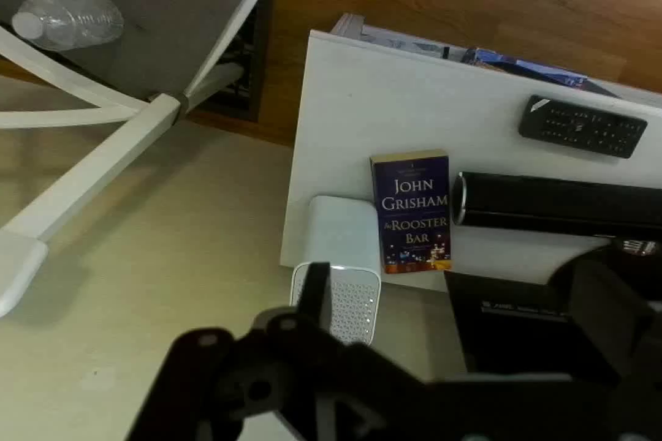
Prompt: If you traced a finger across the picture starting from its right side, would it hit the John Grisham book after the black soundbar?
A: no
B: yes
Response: B

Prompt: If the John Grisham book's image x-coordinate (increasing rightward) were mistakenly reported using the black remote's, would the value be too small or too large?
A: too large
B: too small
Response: A

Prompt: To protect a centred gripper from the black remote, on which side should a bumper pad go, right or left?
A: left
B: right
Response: B

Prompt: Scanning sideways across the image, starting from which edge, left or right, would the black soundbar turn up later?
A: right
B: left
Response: B

